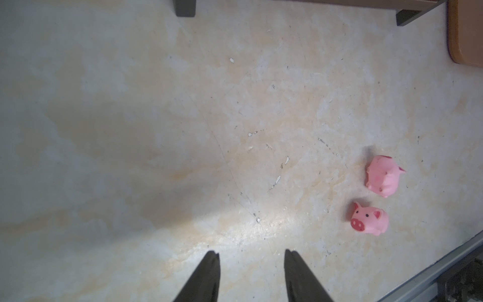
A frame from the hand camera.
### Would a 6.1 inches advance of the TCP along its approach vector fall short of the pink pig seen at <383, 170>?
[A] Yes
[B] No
B

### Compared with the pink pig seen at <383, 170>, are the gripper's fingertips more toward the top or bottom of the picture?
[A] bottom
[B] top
A

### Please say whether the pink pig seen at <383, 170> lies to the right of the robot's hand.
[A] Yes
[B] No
A

